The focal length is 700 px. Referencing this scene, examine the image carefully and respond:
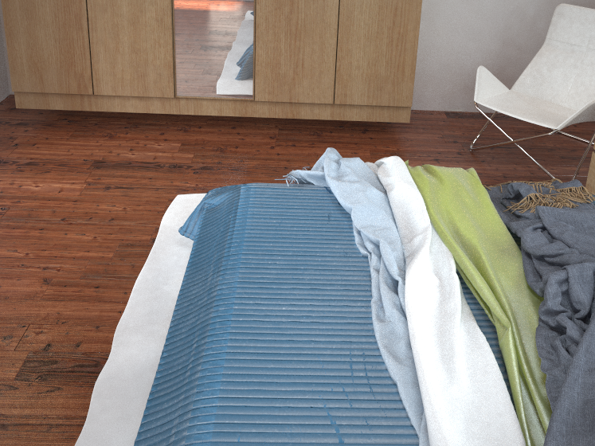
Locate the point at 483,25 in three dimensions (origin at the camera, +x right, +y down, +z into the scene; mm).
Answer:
(1157, -1222, 4169)

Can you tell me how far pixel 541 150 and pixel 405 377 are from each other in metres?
2.55

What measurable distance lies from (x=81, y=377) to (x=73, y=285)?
1.66ft

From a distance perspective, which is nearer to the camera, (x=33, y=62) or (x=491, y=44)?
(x=33, y=62)

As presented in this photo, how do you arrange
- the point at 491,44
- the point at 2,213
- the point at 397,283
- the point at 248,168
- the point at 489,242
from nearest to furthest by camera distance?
the point at 397,283 < the point at 489,242 < the point at 2,213 < the point at 248,168 < the point at 491,44

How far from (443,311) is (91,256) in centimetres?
148

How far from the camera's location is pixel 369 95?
378 cm

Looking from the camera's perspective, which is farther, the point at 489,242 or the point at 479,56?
the point at 479,56

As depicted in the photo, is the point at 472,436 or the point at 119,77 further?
the point at 119,77

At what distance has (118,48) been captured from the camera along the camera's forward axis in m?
3.68

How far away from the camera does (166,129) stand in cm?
400

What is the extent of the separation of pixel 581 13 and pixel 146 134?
253cm

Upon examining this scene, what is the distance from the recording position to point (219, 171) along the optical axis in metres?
3.53

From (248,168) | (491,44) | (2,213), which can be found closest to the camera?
(2,213)

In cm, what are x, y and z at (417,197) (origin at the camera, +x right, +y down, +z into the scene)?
(43, -9, 246)

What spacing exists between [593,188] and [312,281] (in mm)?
1807

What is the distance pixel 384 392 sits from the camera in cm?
175

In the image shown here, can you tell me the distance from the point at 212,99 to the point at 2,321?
5.91ft

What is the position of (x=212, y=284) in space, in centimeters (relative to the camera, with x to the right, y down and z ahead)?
(-26, 18, 217)

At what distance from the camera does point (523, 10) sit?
162 inches

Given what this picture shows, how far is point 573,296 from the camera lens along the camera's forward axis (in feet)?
6.01

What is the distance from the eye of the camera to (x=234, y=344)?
1891 millimetres

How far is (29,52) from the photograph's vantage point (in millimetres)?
3695
